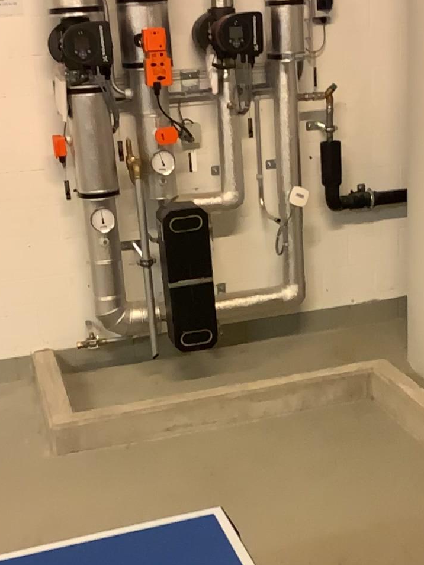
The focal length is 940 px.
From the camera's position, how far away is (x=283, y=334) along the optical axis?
168 inches

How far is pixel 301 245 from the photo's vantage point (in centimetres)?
434

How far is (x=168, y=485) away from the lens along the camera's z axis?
3.14m

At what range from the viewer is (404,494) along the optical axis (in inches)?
117

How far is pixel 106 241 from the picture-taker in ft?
13.0

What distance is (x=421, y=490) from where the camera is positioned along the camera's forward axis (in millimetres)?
2989

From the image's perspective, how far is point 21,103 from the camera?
384 cm

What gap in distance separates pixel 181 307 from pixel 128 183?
21.6 inches

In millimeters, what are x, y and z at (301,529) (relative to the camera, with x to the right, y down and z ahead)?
(271, 748, 2818)

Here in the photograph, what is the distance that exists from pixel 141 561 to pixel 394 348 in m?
2.91

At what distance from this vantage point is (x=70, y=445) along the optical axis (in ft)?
11.1

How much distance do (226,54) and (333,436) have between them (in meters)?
1.60

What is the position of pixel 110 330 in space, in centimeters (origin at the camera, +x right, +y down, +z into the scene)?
(-44, 21, 409)

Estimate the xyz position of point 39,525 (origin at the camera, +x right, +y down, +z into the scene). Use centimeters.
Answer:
(-54, 76, 296)

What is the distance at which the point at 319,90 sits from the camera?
4121 mm
